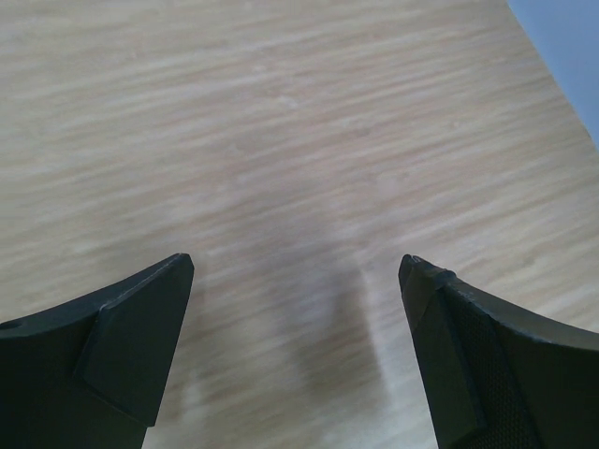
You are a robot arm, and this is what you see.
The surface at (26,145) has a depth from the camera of 18.2 cm.
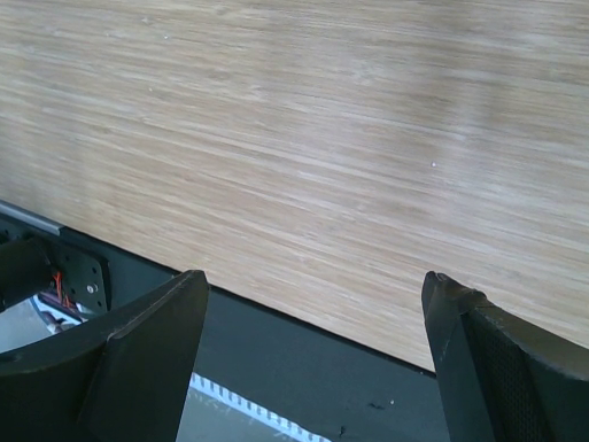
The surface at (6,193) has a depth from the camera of 50.6 cm.
